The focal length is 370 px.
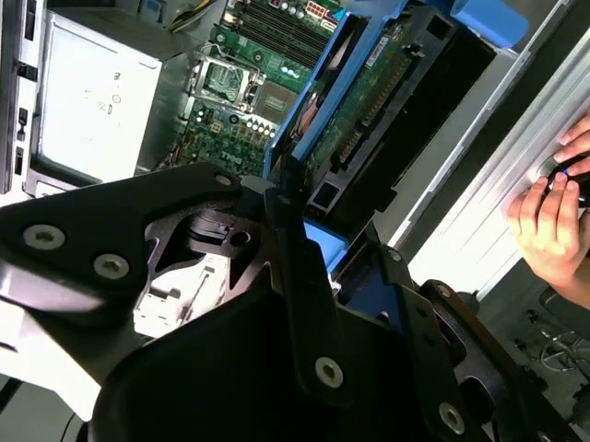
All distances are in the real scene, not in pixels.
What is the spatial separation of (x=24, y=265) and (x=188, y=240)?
48mm

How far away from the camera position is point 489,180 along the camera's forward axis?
0.49m

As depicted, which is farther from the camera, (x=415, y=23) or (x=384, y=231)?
(x=384, y=231)

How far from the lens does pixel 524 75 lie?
257 millimetres

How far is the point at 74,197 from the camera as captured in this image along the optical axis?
0.251 ft

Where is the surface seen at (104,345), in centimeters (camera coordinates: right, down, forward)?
(-3.4, 2.3, 6.6)

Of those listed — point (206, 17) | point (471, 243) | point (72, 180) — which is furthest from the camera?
point (471, 243)

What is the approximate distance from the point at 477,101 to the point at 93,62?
29.9cm

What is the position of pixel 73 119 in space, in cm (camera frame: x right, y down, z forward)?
(-17.5, -8.0, 28.7)

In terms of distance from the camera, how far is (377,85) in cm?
11.9

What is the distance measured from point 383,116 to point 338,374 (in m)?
0.08

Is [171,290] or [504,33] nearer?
[504,33]

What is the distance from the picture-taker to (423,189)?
31.7cm

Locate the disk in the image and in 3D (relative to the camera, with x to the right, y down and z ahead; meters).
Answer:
[369, 102], at (0.025, -0.039, 0.121)

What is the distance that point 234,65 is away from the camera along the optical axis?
38.7cm

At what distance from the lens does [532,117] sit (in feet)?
1.47

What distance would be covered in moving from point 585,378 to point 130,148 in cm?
221.2

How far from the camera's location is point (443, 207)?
1.014ft
